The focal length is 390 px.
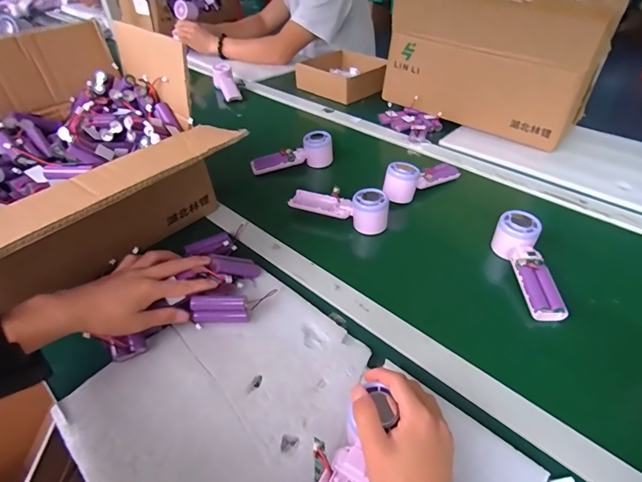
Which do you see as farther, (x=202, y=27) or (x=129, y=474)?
(x=202, y=27)

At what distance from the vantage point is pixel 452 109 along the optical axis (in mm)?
870

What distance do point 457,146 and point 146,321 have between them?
0.69 m

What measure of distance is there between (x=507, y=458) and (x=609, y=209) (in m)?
0.51

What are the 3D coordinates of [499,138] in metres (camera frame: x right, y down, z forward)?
(0.382, -0.220, 0.834)

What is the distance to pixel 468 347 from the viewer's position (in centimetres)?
56.8

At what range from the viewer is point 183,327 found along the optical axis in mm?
467

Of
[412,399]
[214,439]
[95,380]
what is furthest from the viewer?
[95,380]

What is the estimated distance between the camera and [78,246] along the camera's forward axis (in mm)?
492

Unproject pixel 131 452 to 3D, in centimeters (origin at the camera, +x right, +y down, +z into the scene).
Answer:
(-18.2, 20.2, 37.2)

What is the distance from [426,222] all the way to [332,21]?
80.1 centimetres

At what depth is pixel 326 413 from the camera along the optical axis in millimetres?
395

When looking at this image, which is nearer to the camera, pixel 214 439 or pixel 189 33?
pixel 214 439

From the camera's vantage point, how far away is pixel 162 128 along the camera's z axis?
1.746ft

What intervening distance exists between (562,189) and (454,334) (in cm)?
36.1

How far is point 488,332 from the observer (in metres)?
0.57

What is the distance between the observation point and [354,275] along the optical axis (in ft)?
2.11

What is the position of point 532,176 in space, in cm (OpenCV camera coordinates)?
(41.1, -12.6, 75.6)

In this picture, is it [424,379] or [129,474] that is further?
[424,379]

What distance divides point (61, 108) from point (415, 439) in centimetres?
68.8

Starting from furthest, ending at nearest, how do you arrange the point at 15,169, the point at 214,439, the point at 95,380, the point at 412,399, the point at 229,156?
the point at 229,156 → the point at 15,169 → the point at 95,380 → the point at 214,439 → the point at 412,399

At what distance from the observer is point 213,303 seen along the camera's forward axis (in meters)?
0.46

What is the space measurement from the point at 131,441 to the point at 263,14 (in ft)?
4.91
